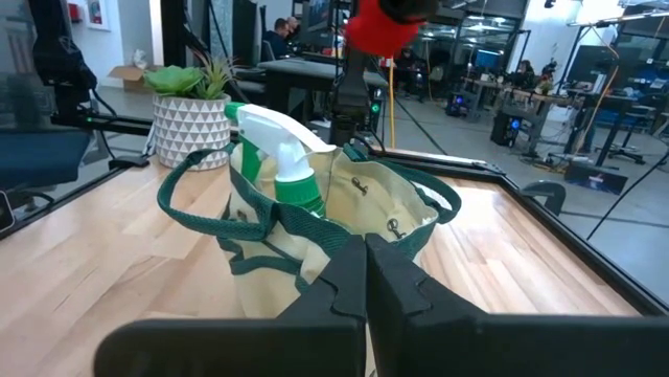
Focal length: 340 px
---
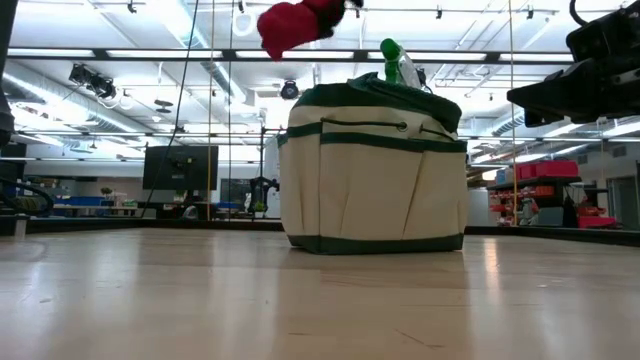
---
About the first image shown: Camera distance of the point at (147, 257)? Roughly 37 cm
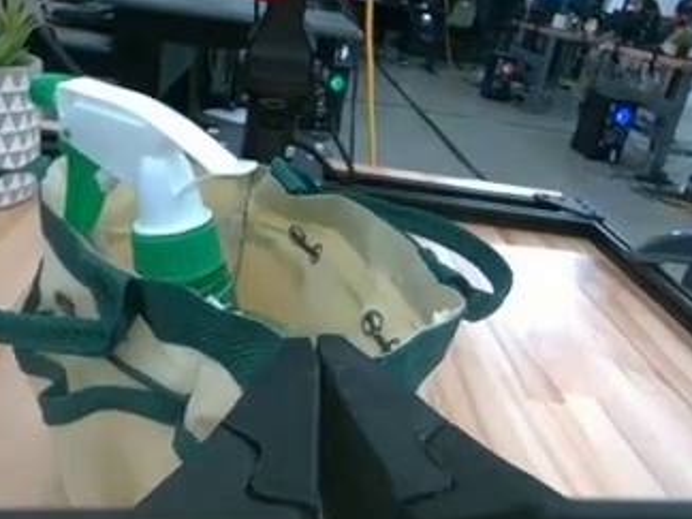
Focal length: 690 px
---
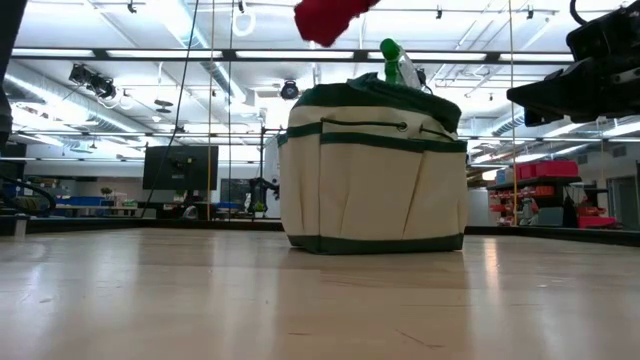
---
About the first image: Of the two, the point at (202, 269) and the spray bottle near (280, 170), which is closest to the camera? The spray bottle near (280, 170)
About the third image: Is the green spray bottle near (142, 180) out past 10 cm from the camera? Yes
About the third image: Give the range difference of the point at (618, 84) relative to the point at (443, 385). Roughly 503 cm
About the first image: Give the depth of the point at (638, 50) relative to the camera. Roughly 388 cm
